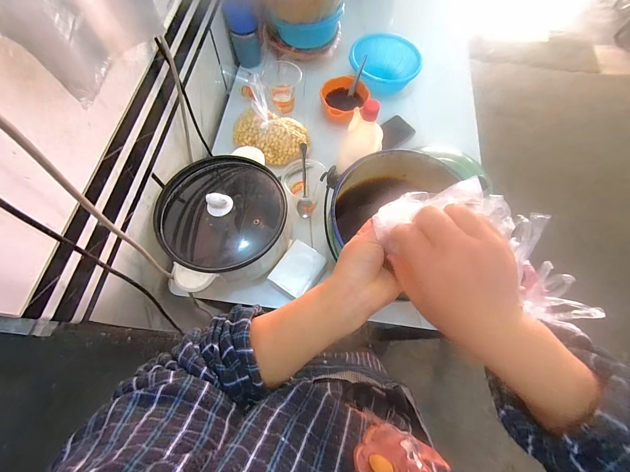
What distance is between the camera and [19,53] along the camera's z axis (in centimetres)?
27.2

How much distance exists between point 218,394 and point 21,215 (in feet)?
0.841

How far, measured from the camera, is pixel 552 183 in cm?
177.4

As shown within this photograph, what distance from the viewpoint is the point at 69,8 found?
308 mm

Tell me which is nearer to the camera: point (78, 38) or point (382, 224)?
point (382, 224)

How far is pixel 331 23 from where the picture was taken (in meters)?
0.737

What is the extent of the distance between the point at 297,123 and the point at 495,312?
605 millimetres

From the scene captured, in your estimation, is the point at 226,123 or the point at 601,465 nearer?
the point at 601,465

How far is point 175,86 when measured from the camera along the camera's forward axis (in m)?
0.529

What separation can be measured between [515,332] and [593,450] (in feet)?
0.256

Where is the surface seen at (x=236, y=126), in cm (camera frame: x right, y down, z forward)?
(-18.9, -26.4, 66.7)

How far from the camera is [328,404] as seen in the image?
258 millimetres

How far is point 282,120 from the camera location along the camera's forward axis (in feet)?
2.180

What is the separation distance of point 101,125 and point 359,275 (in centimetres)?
39.9

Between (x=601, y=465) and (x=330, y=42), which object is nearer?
(x=601, y=465)

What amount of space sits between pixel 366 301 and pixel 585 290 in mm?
1975

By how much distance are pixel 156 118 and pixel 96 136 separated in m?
0.143

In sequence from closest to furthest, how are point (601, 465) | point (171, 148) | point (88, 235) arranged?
point (601, 465)
point (88, 235)
point (171, 148)

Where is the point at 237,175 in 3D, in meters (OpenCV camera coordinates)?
(-0.156, -0.122, 0.558)

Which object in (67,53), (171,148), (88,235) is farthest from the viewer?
(171,148)

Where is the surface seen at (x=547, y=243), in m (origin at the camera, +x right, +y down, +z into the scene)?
(1.406, 0.046, 1.668)

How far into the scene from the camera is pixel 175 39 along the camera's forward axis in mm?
516

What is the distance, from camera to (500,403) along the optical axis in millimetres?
236
